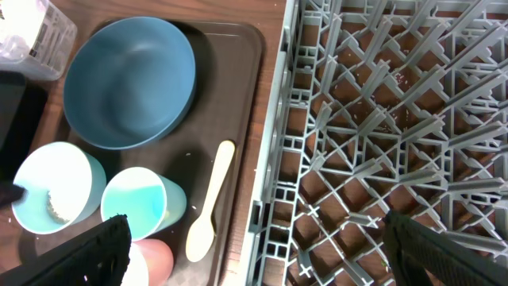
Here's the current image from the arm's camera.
To line up with the brown tray @ (226, 44), the gripper must shift left.
The fingertips would draw level with the brown tray @ (226, 44) after a forward move of 0.359 meters.
Ignoring sideways offset, the dishwasher rack @ (385, 133) is ahead of the fingertips along the tool axis by 0.226 meters.
Horizontally, the dishwasher rack @ (385, 133) is offset from the gripper to the right.
In the tool frame, the up-or-down offset from the tool line to the brown tray @ (226, 44) is 0.043 meters up.
